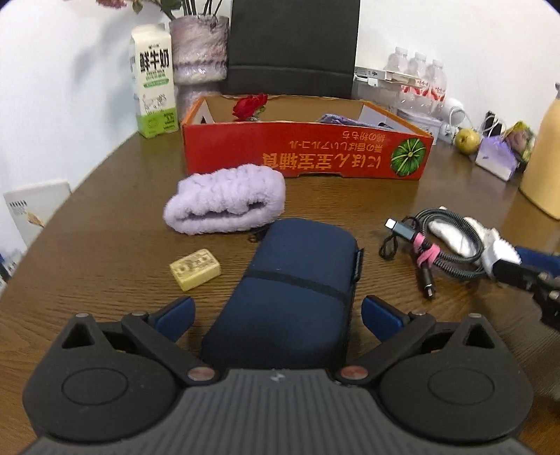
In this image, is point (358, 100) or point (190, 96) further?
point (358, 100)

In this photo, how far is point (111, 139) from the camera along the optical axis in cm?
57.9

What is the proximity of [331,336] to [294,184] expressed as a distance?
207 millimetres

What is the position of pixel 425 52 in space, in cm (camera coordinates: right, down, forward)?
(39.6, -48.9, 49.6)

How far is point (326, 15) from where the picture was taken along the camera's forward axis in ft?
1.216

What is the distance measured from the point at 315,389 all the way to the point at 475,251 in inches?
9.48

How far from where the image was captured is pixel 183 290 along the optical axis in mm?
168

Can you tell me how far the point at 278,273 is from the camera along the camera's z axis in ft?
0.498

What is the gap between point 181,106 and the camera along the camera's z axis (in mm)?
471

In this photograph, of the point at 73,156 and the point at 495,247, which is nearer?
the point at 495,247

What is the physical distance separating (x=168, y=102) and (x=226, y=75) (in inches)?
5.06

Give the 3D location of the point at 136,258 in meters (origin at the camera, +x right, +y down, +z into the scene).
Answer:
(-0.118, 0.021, 0.194)

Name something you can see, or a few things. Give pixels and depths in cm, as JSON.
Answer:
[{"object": "red cardboard box", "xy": [308, 151], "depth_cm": 28.9}, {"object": "wooden table", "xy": [105, 245], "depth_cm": 20.2}]

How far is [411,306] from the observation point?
168mm

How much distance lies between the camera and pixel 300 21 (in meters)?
0.381

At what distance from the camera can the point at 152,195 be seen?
0.894ft

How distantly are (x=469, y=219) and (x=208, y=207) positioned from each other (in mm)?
286

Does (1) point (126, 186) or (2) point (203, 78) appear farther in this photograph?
(2) point (203, 78)
